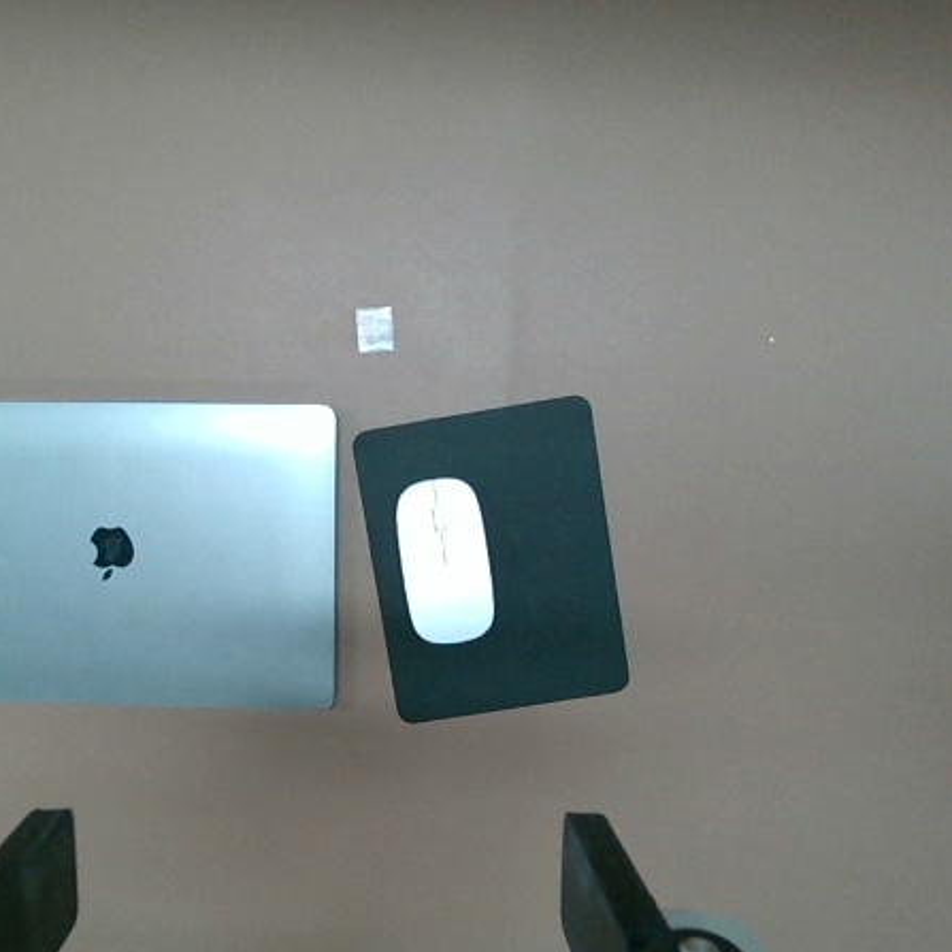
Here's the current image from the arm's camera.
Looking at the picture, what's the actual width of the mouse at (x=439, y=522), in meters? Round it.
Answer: 0.06 m or so.
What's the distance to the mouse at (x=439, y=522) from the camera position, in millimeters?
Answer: The depth is 562 mm.
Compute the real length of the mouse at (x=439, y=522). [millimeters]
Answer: Approximately 111 mm.
